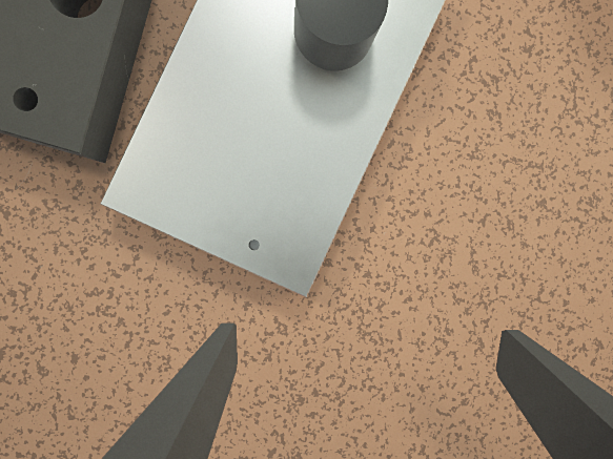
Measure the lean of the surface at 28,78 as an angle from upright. 90°
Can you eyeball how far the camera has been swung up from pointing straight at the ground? 4°
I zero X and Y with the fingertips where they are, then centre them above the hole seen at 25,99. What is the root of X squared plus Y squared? 14.4 cm
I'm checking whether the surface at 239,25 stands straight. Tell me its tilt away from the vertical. 90°
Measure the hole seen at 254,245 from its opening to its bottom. 0.7 cm
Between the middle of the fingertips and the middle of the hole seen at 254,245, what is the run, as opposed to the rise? 4.2 cm
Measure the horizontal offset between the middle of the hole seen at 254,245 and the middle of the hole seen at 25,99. 10.2 cm
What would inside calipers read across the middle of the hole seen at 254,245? 0.5 cm
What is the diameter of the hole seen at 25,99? 0.9 cm
